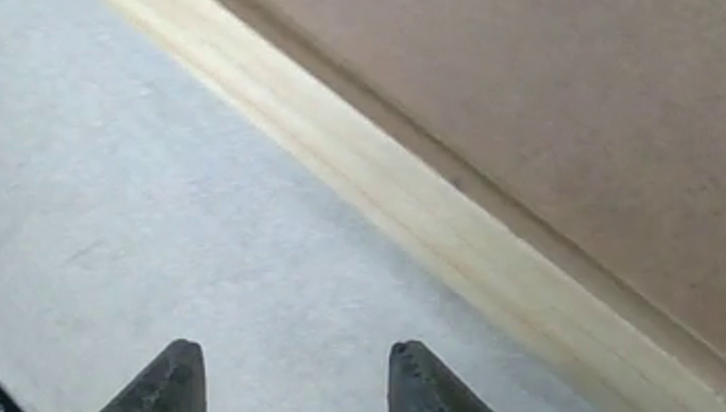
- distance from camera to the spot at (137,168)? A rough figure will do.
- 20 cm.
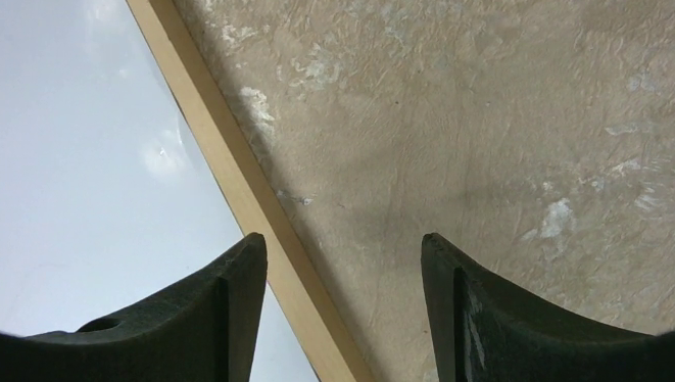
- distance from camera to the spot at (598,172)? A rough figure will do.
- 15 cm.
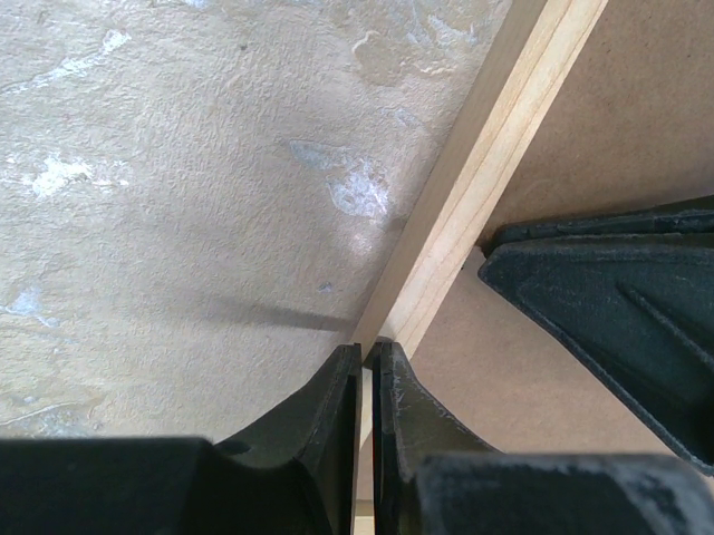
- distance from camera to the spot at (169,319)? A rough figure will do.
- 14 cm.
